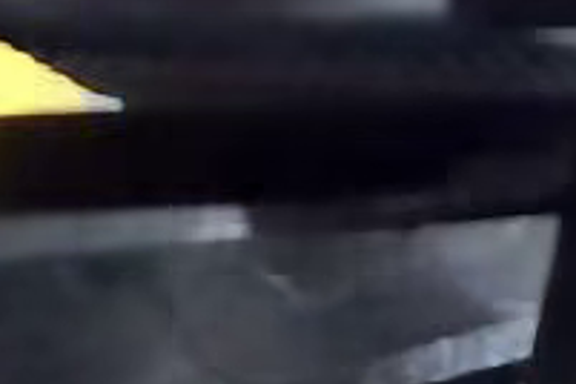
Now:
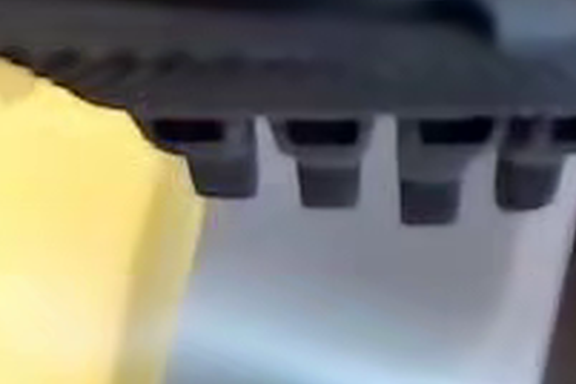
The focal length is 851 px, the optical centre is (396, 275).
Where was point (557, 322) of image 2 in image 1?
on the gripper
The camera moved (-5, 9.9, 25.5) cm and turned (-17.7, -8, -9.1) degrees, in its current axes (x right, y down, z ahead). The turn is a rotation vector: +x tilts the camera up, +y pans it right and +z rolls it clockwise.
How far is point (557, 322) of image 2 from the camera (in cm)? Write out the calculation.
Match in image 1: it moves with the camera, so can't triangulate
Depth ≈ 6.6 cm
